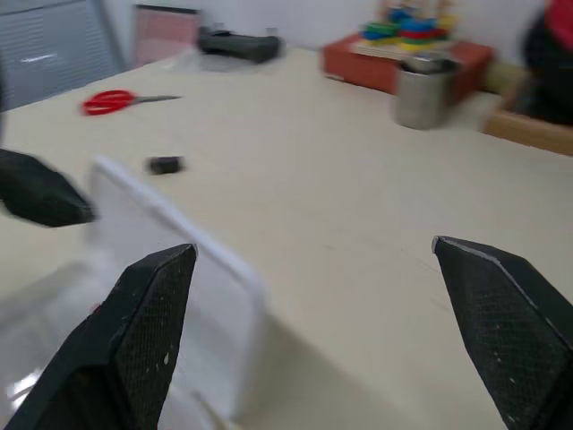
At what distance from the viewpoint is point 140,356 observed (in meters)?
0.065

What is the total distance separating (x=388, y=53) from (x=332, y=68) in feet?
0.352

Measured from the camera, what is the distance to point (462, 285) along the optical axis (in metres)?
0.087

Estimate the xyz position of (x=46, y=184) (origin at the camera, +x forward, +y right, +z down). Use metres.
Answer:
(0.135, -0.091, -0.012)

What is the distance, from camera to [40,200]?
5.49 inches

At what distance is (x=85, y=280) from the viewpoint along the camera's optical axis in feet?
0.911

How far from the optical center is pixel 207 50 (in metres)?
0.800

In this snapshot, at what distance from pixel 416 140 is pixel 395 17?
21.7 centimetres

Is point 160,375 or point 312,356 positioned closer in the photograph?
point 160,375

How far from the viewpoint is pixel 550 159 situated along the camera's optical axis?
39.1 cm

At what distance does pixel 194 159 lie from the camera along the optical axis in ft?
1.418

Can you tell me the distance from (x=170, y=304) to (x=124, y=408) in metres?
0.025

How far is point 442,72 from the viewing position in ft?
1.410

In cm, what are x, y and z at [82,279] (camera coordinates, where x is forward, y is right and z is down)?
(27.9, -15.8, 5.1)

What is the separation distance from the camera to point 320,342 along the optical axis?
0.745ft

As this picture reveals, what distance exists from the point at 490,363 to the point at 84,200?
14.1 cm

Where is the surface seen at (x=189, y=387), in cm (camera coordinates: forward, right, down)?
(20.7, -5.4, 10.1)

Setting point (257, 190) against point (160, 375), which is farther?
point (257, 190)

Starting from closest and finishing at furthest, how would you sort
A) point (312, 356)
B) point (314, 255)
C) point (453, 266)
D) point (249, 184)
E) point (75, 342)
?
point (75, 342) → point (453, 266) → point (312, 356) → point (314, 255) → point (249, 184)

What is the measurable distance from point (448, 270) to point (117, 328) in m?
0.081

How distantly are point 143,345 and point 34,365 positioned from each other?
0.222 metres

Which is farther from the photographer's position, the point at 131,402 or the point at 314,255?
the point at 314,255

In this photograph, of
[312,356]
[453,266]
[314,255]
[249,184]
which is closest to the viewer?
[453,266]
